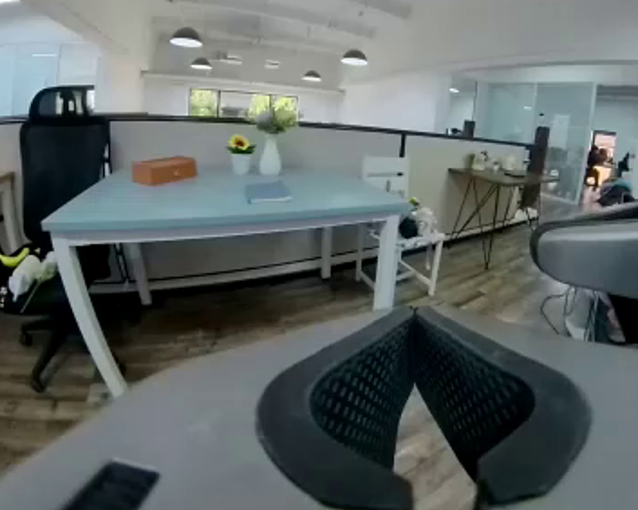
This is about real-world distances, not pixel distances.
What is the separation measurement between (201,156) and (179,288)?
786mm

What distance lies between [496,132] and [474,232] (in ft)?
10.17

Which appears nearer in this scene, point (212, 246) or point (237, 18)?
point (212, 246)

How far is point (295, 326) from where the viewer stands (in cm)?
152.1

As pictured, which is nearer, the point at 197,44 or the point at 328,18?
the point at 197,44

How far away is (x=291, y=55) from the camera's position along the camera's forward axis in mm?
5379

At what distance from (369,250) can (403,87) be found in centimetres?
433.9

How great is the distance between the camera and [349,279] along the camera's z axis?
1.91 meters

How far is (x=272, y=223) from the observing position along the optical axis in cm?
87.5

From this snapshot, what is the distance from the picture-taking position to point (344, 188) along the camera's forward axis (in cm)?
115.5

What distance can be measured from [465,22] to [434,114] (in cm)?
181.2

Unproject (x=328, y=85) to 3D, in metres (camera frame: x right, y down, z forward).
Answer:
(0.019, -3.753, 5.468)

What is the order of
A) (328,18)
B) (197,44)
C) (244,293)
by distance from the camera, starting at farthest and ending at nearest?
(328,18)
(197,44)
(244,293)

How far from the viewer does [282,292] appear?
1.79 meters

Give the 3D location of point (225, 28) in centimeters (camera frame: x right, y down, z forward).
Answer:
(-241.3, -462.1, 476.3)

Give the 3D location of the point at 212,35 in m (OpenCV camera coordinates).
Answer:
(-2.726, -4.537, 4.918)

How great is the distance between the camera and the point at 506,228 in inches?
103.87

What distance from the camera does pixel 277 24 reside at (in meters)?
4.82

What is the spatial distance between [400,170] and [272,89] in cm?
537.8

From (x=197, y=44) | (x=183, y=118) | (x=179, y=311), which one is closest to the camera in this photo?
(x=183, y=118)

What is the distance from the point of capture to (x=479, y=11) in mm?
2612

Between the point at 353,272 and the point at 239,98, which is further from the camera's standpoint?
the point at 239,98

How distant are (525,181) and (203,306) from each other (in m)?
2.37
